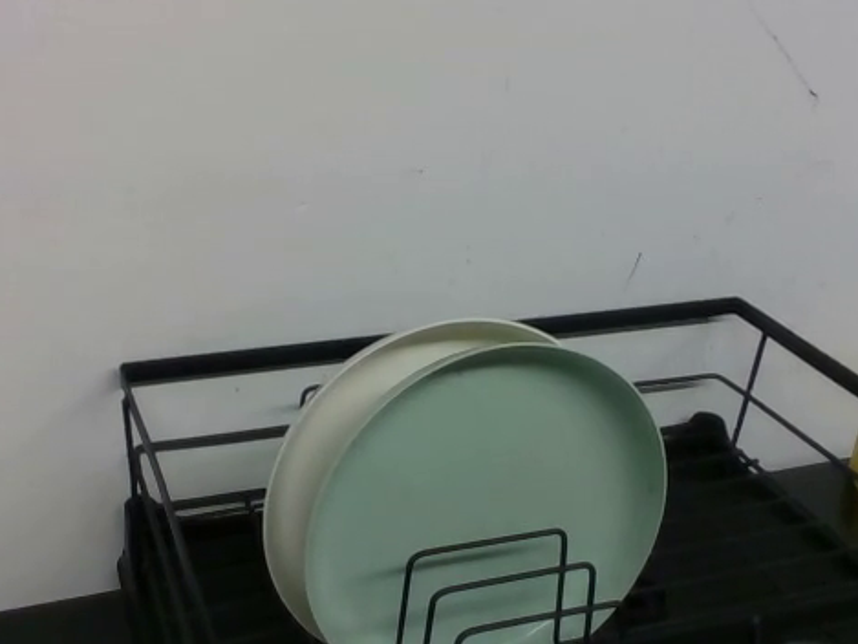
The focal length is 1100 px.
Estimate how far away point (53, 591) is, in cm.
70.5
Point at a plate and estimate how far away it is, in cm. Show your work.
Pixel: (487, 476)
Edge pixels: (306, 579), (654, 425)
Size in pixels = √((654 − 306)² + (579 − 425)²) = 381 px
Actual size ≈ 19.2 cm
Depth = focal length × actual size / size in pixels = 1100 × 19.2 / 381 = 55.4 cm
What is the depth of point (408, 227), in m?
0.654
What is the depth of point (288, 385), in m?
0.695
